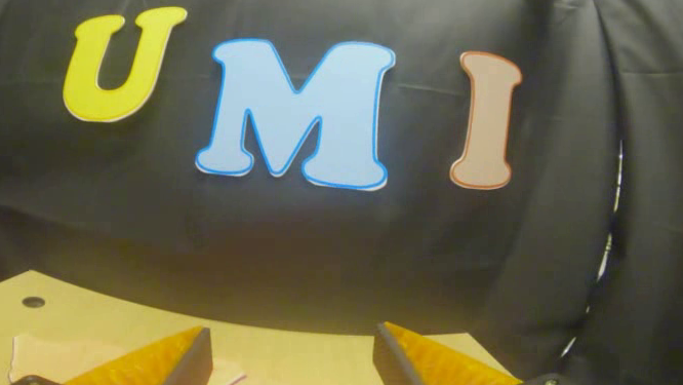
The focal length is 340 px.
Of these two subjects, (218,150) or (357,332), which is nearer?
(218,150)

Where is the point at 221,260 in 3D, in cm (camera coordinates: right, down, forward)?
(-22.5, 14.7, 58.1)

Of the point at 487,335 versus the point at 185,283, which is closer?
the point at 185,283

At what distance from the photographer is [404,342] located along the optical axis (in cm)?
12.8

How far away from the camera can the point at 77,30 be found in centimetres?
48.4

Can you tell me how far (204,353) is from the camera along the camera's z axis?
0.121m

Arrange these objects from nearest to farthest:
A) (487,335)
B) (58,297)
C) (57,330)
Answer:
(57,330) → (58,297) → (487,335)

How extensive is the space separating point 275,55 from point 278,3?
0.149 metres

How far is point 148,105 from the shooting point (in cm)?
53.7

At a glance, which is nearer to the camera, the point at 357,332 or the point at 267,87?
the point at 267,87

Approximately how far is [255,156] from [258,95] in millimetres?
126

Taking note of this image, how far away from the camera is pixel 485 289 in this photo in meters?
0.672

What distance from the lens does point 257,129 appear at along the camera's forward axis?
22.09 inches

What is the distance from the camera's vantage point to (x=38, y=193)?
49.7 cm

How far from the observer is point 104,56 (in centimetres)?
51.5

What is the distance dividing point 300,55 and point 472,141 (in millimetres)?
373

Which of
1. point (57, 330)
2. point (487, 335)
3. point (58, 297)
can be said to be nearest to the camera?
point (57, 330)

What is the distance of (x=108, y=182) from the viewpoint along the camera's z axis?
1.754 feet

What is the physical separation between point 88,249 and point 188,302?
0.841ft

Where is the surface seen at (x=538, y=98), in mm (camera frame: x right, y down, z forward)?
(454, -233, 614)

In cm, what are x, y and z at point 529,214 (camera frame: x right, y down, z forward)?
(42.0, 5.3, 64.0)

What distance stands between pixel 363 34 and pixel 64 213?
0.755m

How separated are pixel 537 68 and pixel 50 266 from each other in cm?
124.9
